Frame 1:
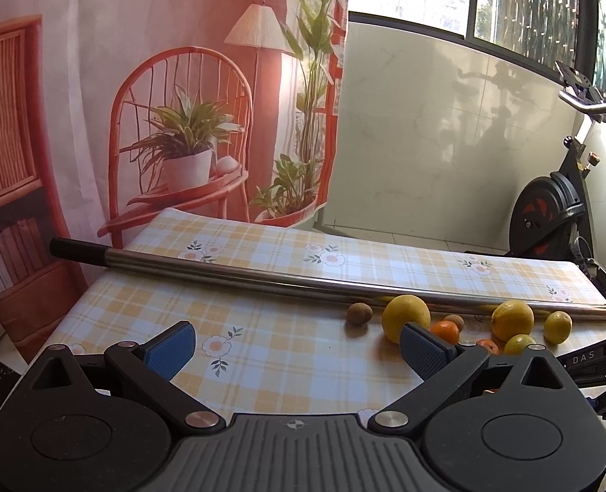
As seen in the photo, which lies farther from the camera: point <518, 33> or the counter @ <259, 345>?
point <518, 33>
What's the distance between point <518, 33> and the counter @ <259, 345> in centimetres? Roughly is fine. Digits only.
191
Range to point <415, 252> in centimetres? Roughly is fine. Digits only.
54
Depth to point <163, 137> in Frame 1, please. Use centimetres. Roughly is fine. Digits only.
61
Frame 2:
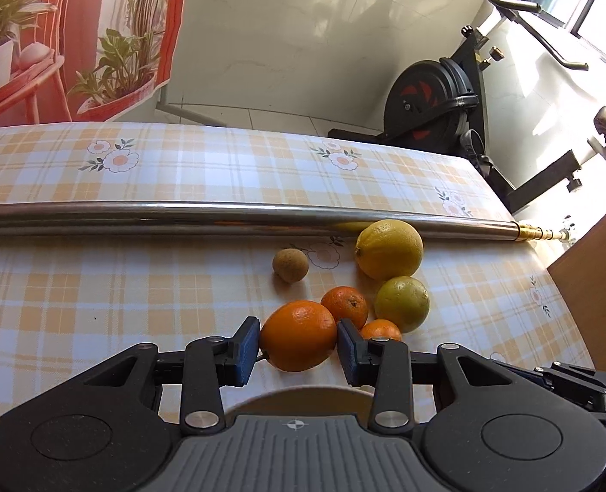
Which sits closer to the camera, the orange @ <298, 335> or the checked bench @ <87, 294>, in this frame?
orange
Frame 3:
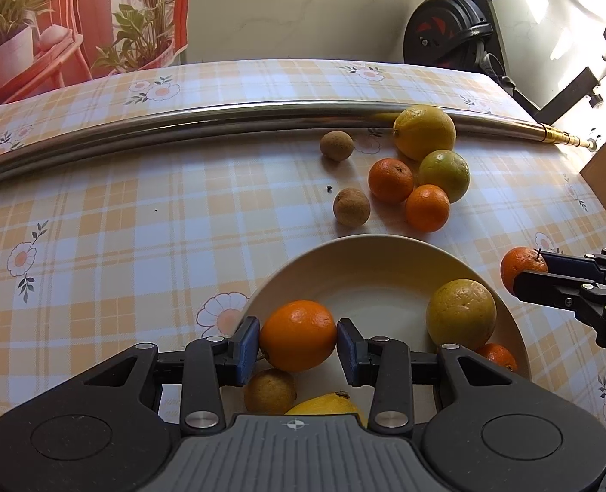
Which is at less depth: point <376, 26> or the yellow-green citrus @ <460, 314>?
yellow-green citrus @ <460, 314>
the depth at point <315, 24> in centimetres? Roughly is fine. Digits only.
116
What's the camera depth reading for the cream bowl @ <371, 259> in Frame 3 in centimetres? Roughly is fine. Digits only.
21
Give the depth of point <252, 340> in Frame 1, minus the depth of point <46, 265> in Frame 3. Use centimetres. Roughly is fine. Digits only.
16
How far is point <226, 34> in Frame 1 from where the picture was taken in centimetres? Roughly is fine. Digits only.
62
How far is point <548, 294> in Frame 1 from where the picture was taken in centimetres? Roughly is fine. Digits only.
45
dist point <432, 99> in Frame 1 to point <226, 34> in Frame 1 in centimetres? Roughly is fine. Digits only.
99
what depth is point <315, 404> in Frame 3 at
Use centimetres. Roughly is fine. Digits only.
13
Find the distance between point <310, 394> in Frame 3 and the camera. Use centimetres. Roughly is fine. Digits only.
17
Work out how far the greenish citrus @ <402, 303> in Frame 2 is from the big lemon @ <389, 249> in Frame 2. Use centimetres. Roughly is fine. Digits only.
5
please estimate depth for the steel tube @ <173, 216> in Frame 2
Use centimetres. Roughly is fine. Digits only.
24
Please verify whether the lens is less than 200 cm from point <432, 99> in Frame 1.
Yes.
